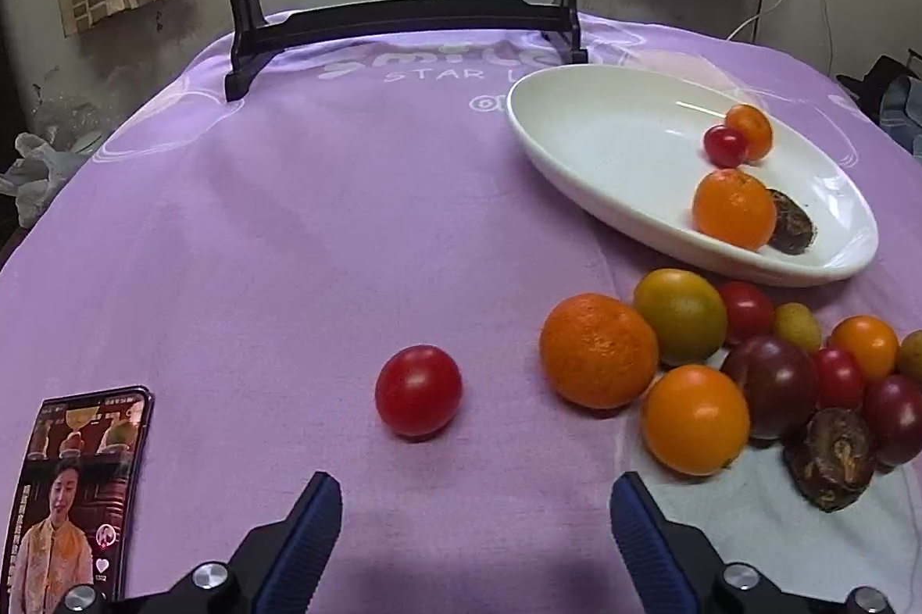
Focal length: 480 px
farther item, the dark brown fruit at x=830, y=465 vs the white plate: the white plate
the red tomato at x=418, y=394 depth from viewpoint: 15.3 centimetres
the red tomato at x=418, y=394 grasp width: 2.9 centimetres
